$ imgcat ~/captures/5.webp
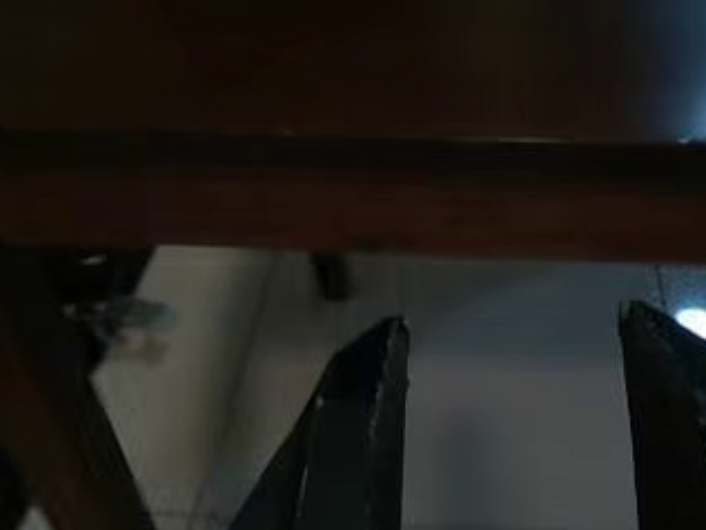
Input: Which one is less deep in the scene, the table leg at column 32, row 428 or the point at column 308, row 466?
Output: The point at column 308, row 466
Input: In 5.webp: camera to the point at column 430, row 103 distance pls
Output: 33.9 cm
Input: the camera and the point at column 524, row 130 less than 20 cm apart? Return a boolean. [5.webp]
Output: False
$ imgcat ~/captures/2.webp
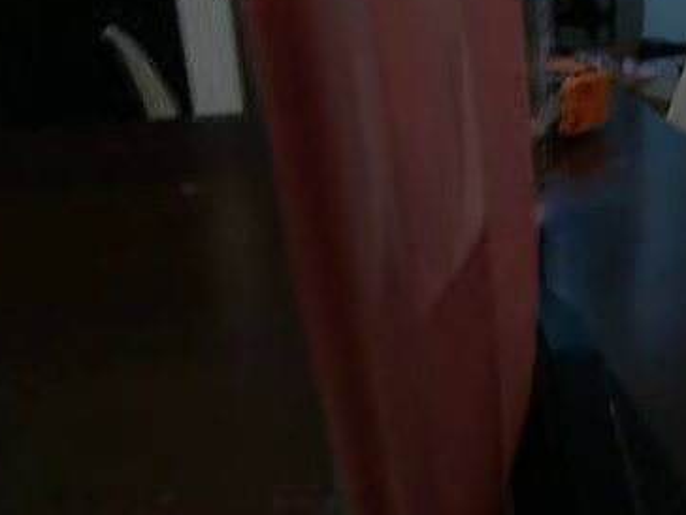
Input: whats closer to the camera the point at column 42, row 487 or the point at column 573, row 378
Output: The point at column 573, row 378
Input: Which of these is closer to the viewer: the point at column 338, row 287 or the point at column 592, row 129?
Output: The point at column 338, row 287
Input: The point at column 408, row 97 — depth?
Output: 6.6 cm
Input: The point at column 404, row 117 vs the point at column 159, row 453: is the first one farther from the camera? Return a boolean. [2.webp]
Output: False
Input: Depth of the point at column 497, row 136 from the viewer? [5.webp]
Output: 31.9 cm
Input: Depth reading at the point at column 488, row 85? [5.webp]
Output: 34.3 cm
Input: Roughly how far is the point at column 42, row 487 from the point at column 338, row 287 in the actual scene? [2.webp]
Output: 33.0 cm
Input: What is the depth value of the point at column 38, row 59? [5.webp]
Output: 39.3 cm
